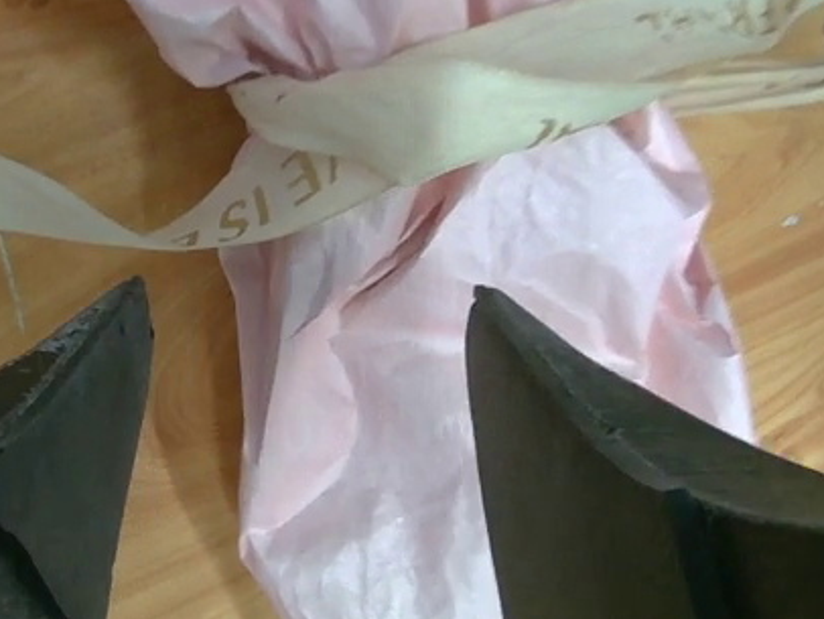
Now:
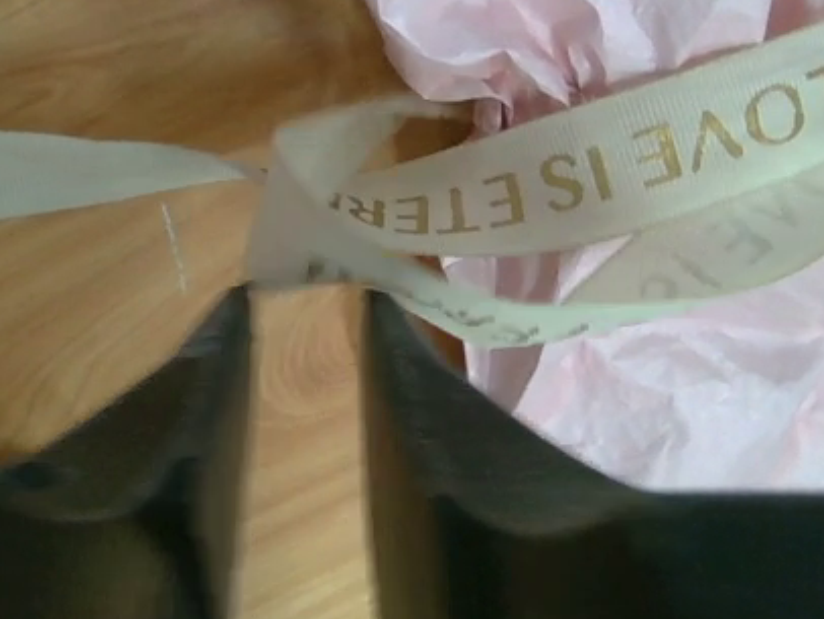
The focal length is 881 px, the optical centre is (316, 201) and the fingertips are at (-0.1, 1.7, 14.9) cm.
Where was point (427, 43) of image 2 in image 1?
[167, 7]
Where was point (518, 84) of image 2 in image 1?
[265, 56]
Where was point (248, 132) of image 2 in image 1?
[81, 167]
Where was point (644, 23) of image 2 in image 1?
[358, 1]
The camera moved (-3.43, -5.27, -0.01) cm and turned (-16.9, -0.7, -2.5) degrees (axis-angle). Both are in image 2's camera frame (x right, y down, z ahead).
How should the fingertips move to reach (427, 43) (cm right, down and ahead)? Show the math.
Same point in image 1: (167, 7)
Lens distortion: small
Without the rotation = (167, 7) rotated by (16.9, 0.7, 2.5) degrees = (177, -300)
Parallax in y = -300 - 43 = -343 px
Pixels from centre = -300 - 201 = -501 px
Depth = (focal length · move down - pixels from centre · move ahead) / parallax = (881 · (-5.27) - (-501) · (-0.01)) / (-343) = (-4642.87 - 5.01) / (-343) = -4647.88 / (-343) = 13.6 cm
Right of the camera = (x - centre x) · depth / focal length = (427 - 316) · 13.6 / 881 = 1.7 cm
Down from the camera = (y - centre y) · depth / focal length = (43 - 201) · 13.6 / 881 = -2.4 cm
From the fingertips = (right, down, depth) - fingertips = (1.7, -2.4, 13.6) - (-0.1, 1.7, 14.9) = (1.8, -4.1, -1.3) cm
Between the fingers? no
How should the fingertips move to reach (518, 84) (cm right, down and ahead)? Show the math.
Same point in image 1: (265, 56)
Lens distortion: small
Without the rotation = (265, 56) rotated by (16.9, 0.7, 2.5) degrees = (284, -235)
Parallax in y = -235 - 84 = -319 px
Pixels from centre = -235 - 201 = -436 px
Depth = (focal length · move down - pixels from centre · move ahead) / parallax = (881 · (-5.27) - (-436) · (-0.01)) / (-319) = (-4642.87 - 4.36) / (-319) = -4647.23 / (-319) = 14.6 cm
Right of the camera = (x - centre x) · depth / focal length = (518 - 316) · 14.6 / 881 = 3.3 cm
Down from the camera = (y - centre y) · depth / focal length = (84 - 201) · 14.6 / 881 = -1.9 cm
From the fingertips = (right, down, depth) - fingertips = (3.3, -1.9, 14.6) - (-0.1, 1.7, 14.9) = (3.4, -3.6, -0.3) cm
Between the fingers? no
